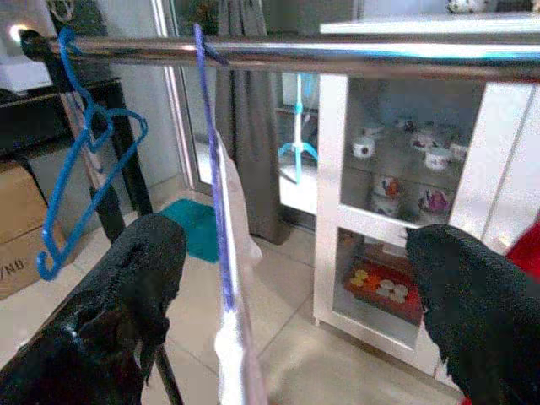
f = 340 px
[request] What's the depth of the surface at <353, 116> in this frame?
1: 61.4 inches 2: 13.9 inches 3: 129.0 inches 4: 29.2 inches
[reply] 4
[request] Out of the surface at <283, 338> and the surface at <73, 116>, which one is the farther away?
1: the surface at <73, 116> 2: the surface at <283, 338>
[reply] 2
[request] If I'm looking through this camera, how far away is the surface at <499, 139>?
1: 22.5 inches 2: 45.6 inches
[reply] 1
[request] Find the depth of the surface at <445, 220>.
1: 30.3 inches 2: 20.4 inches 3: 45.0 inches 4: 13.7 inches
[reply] 1
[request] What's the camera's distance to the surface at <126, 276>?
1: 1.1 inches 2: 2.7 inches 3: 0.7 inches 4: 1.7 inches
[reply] 2
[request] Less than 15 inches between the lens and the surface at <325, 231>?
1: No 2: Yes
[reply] 1
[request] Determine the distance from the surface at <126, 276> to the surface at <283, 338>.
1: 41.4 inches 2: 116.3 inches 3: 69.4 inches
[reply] 1
